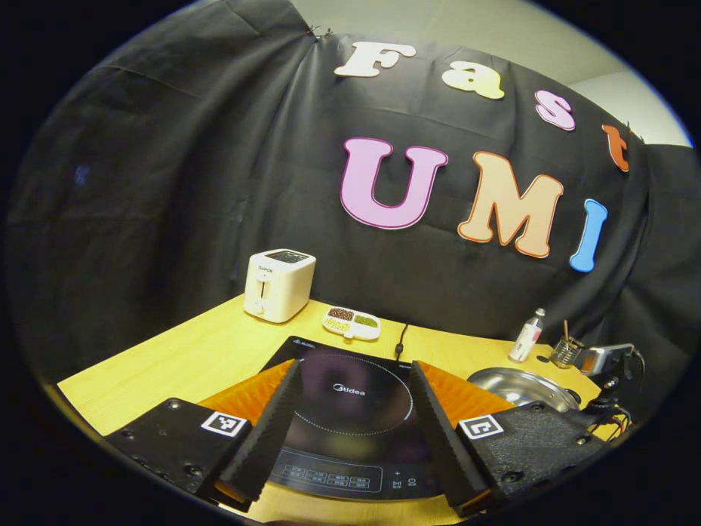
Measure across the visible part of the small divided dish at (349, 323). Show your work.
Real span ≈ 15.9 cm
Edge pixels: (323, 317), (380, 331)
Span in the image = √((380 − 323)² + (331 − 317)²) = 59 px
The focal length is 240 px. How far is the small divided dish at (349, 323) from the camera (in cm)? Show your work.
Depth = focal length × real span / span in the image = 240 × 15.9 / 59 = 64.7 cm
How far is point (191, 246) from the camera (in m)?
0.579
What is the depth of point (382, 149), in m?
0.684
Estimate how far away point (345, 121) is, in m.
0.687
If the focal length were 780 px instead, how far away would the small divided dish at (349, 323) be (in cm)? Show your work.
Depth = focal length × real span / span in the image = 780 × 15.9 / 59 = 210.2 cm
